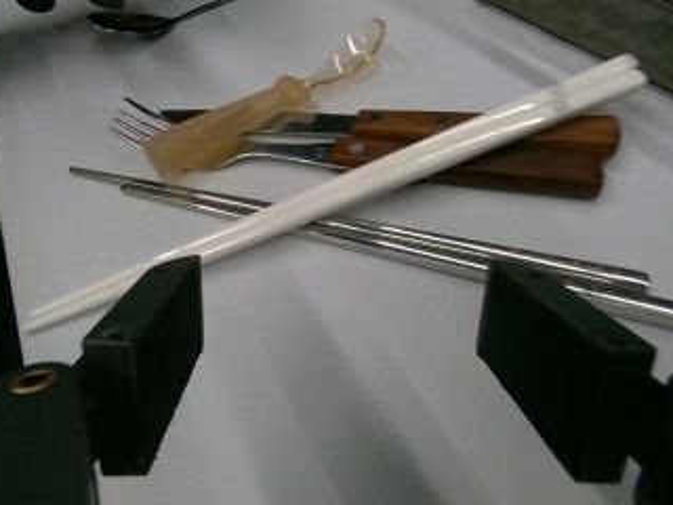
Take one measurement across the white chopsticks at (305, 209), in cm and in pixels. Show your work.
Actual size ≈ 24.9 cm
Edges: (20, 332), (639, 67)
Size in pixels = √((639 - 20)² + (332 - 67)²) = 673 px
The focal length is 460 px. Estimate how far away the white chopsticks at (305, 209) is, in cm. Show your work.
Depth = focal length × actual size / size in pixels = 460 × 24.9 / 673 = 17.0 cm
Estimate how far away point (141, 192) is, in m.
0.206
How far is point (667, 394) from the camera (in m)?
0.061
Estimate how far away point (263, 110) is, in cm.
20.6
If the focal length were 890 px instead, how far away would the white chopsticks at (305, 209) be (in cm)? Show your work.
Depth = focal length × actual size / size in pixels = 890 × 24.9 / 673 = 32.9 cm
